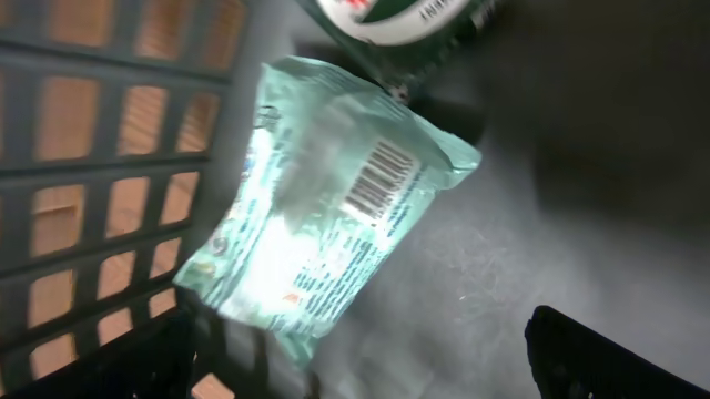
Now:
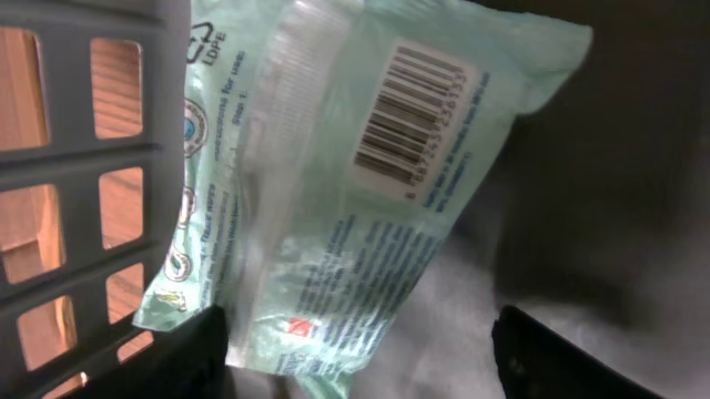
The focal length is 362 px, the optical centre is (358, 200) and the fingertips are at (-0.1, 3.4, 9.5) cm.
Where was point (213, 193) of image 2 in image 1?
[254, 204]
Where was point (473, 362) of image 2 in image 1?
[402, 345]
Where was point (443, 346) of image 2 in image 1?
[384, 330]
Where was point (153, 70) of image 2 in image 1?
[222, 113]
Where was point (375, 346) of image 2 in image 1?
[338, 316]
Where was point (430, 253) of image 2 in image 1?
[380, 260]
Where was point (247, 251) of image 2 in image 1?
[267, 243]
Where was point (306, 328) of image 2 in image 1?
[295, 298]
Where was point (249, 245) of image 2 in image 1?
[268, 239]
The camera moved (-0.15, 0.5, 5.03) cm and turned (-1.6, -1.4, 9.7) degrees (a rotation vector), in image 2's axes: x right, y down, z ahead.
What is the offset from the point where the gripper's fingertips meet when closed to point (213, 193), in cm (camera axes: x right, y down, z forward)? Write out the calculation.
Same point in image 1: (254, 204)
Lens distortion: small
Corrected for the turn = (254, 204) rotated by (1.6, 1.4, -9.7) degrees = (265, 211)
Shift in x = 265 − 213 = 52 px
Pixels from centre = 265 − 358 = -93 px
Depth = (focal length × move right − pixels from centre × move ahead) / shift = (362 × (-0.15) − (-93) × 5.03) / 52 = (-54.3 − (-467.79)) / 52 = 413.49 / 52 = 8.0 cm
Right of the camera = (x − centre x) × depth / focal length = (213 − 358) × 8.0 / 362 = -3.2 cm
Down from the camera = (y − centre y) × depth / focal length = (193 − 200) × 8.0 / 362 = -0.2 cm
From the fingertips = (right, down, depth) − fingertips = (-3.2, -0.2, 8.0) − (-0.1, 3.4, 9.5) = (-3.1, -3.6, -1.5) cm
Would the fingertips close on that exact spot? no
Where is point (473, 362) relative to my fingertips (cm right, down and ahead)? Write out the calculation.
Same point in image 1: (402, 345)
Lens distortion: small
Corrected for the turn = (402, 345) rotated by (1.6, 1.4, -9.7) degrees = (433, 324)
Shift in x = 433 − 473 = -40 px
Pixels from centre = 433 − 358 = 75 px
Depth = (focal length × move right − pixels from centre × move ahead) / shift = (362 × (-0.15) − 75 × 5.03) / (-40) = (-54.3 − 377.25) / (-40) = -431.55 / (-40) = 10.8 cm
Right of the camera = (x − centre x) × depth / focal length = (473 − 358) × 10.8 / 362 = 3.4 cm
Down from the camera = (y − centre y) × depth / focal length = (362 − 200) × 10.8 / 362 = 4.8 cm
From the fingertips = (right, down, depth) − fingertips = (3.4, 4.8, 10.8) − (-0.1, 3.4, 9.5) = (3.5, 1.4, 1.3) cm
Would the fingertips close on that exact spot? no
